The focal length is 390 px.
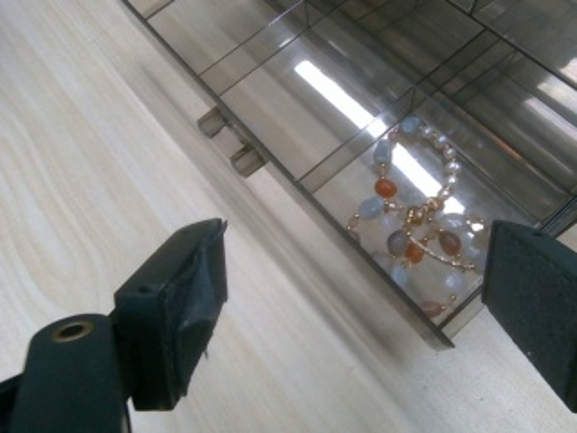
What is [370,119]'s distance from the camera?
0.215m

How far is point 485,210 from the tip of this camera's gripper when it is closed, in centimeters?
7.2

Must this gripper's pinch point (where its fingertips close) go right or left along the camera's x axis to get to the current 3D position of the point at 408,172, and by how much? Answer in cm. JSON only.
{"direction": "right", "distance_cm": 3.2}

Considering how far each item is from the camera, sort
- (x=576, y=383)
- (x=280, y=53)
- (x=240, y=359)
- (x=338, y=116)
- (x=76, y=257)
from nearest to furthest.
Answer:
1. (x=576, y=383)
2. (x=240, y=359)
3. (x=76, y=257)
4. (x=338, y=116)
5. (x=280, y=53)

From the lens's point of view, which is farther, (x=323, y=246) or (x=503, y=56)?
(x=503, y=56)

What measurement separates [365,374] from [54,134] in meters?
0.207

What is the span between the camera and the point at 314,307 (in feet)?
0.572

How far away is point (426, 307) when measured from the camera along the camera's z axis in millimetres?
137

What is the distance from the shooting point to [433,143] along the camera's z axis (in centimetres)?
16.2

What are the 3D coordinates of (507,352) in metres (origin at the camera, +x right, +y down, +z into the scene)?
(0.093, 0.058, 0.159)

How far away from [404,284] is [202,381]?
0.303 ft

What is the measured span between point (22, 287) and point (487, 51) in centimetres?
28.0

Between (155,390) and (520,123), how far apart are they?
21.8 centimetres

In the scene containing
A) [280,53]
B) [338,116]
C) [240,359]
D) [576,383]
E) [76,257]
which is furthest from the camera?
[280,53]

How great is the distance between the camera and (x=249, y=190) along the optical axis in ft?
0.662

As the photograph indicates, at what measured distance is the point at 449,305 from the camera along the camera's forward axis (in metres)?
0.136

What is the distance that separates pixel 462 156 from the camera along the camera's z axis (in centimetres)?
16.2

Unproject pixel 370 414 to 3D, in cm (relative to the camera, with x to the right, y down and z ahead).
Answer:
(3.3, 7.9, 15.5)

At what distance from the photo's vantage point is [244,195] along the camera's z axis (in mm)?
201

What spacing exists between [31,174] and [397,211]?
7.49 inches

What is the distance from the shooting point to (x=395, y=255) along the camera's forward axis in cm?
14.4

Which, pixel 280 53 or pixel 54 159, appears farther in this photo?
pixel 280 53

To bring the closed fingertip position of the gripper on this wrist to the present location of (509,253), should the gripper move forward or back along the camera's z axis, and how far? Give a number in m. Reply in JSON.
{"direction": "back", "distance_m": 0.024}

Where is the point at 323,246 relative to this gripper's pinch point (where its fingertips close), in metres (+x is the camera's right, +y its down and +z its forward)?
(0.000, 0.008, 0.075)

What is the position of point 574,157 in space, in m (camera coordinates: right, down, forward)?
(0.151, -0.031, 0.194)

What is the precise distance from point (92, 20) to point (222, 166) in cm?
14.9

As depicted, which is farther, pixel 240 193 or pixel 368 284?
pixel 240 193
